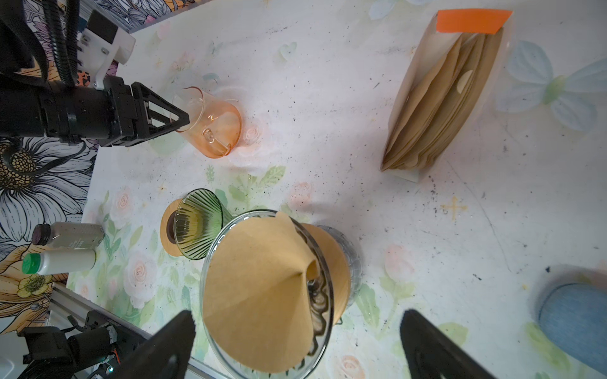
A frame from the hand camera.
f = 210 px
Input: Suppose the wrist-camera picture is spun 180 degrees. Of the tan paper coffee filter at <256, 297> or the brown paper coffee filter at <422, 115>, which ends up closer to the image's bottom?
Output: the brown paper coffee filter
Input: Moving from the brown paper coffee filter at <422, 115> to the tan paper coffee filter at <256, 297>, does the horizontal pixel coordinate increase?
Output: no
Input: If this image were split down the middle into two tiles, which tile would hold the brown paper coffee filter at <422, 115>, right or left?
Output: right
